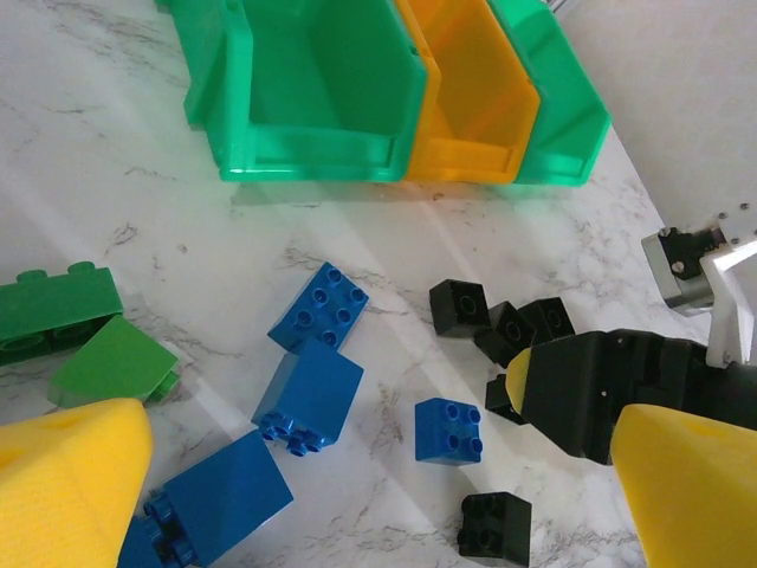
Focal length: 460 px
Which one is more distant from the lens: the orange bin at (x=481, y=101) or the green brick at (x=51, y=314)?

The orange bin

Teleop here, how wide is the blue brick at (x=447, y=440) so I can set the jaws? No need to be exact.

Approx. 0.04 meters

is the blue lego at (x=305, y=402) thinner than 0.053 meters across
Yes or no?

Yes

